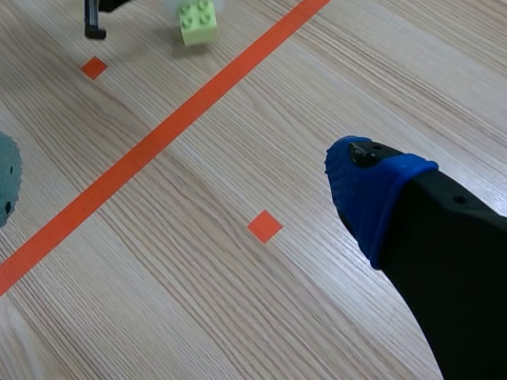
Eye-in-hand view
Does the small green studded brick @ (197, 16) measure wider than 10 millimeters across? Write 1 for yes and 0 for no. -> 1
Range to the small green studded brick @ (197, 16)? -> About 36.2 centimeters.
